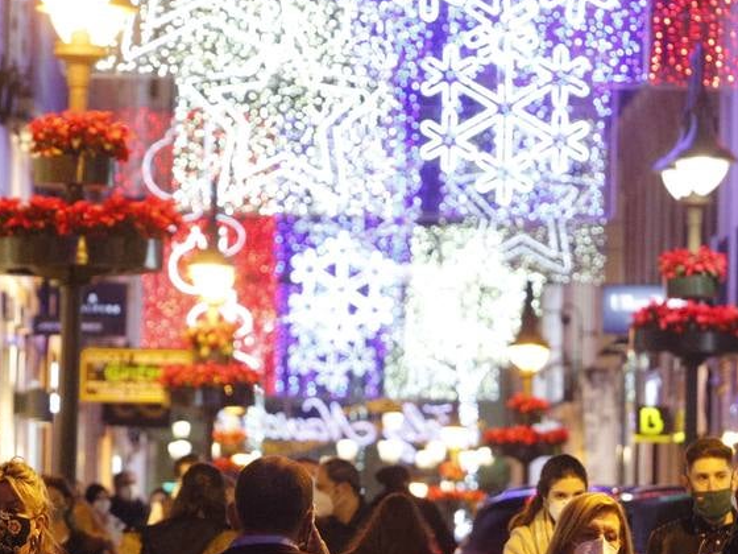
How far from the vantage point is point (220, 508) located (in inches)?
515

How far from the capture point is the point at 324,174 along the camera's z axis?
26.5m

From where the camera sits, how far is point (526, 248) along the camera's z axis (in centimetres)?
4523

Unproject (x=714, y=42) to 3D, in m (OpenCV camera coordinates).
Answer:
(2.78, -1.88, 21.99)

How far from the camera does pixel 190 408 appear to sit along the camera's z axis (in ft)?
129

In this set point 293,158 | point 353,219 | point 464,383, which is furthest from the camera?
point 464,383

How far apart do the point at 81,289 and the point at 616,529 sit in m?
9.60

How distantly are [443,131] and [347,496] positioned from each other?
8.32 metres

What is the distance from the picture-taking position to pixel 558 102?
2407 centimetres

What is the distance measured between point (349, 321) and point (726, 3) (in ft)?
114

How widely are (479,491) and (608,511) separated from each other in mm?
53185

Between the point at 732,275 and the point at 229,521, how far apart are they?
36.6 m

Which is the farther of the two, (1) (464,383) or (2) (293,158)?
(1) (464,383)

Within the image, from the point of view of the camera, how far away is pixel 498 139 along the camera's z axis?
24.4 m

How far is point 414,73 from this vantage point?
24208 mm

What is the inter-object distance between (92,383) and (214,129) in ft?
14.9

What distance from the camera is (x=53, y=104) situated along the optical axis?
50058 mm

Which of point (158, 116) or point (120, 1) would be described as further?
point (158, 116)

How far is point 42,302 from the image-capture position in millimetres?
42976

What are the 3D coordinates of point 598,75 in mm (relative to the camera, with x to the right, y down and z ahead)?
(1909, -1668, 22728)

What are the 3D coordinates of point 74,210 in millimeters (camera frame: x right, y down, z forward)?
(-1859, -420, 17239)

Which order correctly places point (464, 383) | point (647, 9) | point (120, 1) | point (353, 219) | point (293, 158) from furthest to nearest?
point (464, 383) → point (353, 219) → point (293, 158) → point (647, 9) → point (120, 1)

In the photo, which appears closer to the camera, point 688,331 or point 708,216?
point 688,331
